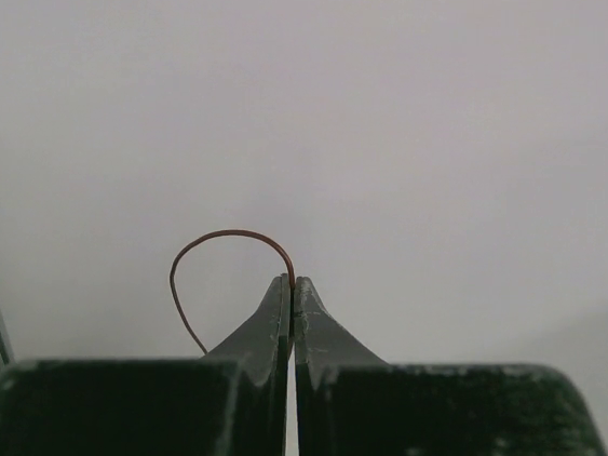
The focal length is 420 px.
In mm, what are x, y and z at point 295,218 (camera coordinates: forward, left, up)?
(454, 9, 10)

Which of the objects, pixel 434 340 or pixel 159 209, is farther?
pixel 434 340

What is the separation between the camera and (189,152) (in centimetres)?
42.5

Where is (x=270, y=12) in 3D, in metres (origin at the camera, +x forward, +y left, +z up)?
(0.359, 0.028, 0.183)

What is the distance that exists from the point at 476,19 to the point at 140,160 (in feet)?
1.105

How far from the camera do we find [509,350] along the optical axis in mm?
532

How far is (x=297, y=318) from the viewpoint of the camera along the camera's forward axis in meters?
0.105

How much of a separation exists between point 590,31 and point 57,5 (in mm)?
452

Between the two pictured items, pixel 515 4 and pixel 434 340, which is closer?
pixel 515 4

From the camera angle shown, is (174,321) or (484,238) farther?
(174,321)

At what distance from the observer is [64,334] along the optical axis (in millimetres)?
574

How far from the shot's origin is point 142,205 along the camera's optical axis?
45.8 centimetres

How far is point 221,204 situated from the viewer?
1.480 feet

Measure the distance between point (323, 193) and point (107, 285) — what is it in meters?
0.298

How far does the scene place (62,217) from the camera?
0.471m

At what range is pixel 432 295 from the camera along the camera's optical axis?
1.620 ft

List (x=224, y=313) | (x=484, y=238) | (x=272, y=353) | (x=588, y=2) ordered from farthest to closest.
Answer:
(x=224, y=313) → (x=484, y=238) → (x=588, y=2) → (x=272, y=353)

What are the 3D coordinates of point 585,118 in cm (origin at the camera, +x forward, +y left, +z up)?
(38.5, -25.6, 9.9)

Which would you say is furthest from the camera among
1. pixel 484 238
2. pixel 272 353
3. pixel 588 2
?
pixel 484 238

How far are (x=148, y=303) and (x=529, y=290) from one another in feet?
1.506

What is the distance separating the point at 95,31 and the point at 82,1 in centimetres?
2.4

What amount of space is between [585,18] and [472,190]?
16.5 cm

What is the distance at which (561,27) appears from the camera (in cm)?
35.2
